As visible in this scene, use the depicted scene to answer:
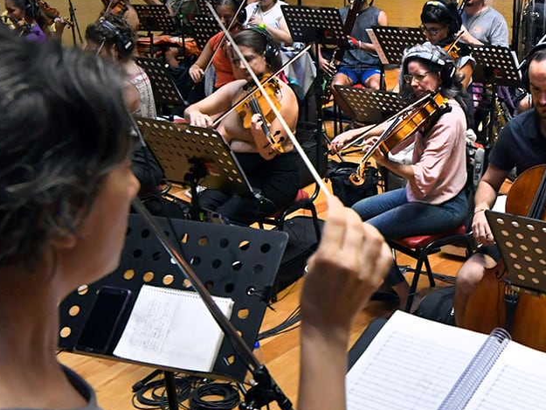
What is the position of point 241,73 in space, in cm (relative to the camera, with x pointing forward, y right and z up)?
(505, -17, 76)

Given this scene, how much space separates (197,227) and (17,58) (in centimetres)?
151

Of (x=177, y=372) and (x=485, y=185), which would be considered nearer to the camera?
(x=177, y=372)

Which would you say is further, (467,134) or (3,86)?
(467,134)

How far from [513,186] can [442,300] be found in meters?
0.75

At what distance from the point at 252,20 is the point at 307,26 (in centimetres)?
51

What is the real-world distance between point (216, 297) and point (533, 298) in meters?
1.38

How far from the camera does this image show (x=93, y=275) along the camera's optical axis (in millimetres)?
863

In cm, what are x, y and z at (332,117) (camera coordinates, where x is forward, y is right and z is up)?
(770, 55, 79)

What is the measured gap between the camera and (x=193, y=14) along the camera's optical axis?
840cm

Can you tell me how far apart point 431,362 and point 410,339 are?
0.07m

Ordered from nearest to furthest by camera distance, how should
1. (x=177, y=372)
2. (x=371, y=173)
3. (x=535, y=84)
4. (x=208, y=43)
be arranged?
(x=177, y=372), (x=535, y=84), (x=371, y=173), (x=208, y=43)

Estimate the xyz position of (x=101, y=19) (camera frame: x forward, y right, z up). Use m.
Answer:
(5.62, -1.05, 1.16)

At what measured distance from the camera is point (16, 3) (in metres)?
7.93

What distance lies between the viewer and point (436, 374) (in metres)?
1.57

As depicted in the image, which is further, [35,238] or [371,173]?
[371,173]

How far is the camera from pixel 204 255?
2179mm

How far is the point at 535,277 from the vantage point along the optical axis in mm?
2496

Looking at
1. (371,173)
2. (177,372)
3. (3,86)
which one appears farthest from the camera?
(371,173)

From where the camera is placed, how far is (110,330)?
212 cm

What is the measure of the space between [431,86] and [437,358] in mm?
2500

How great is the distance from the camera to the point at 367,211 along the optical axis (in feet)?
13.6

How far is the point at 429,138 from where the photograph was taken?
12.6 feet
